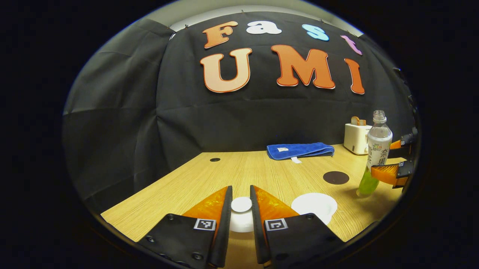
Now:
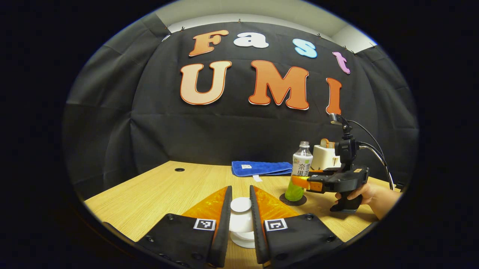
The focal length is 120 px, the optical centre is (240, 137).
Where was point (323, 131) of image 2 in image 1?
[352, 109]
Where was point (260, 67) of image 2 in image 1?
[281, 51]
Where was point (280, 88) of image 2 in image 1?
[305, 69]
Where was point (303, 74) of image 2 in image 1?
[323, 56]
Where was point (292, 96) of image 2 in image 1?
[317, 77]
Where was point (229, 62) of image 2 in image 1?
[249, 49]
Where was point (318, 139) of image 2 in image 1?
[349, 117]
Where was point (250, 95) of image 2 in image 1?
[277, 78]
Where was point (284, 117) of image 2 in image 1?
[313, 97]
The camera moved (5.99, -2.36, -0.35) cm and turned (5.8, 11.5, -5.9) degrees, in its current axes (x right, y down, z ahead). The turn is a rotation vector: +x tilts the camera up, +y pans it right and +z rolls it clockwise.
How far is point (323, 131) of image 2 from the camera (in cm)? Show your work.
Match in image 1: (352, 109)
Lens distortion: too large to triangulate
Estimated depth ≈ 58.4 cm
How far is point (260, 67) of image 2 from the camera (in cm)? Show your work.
Match in image 1: (281, 51)
Lens distortion: too large to triangulate
Estimated depth ≈ 57.5 cm
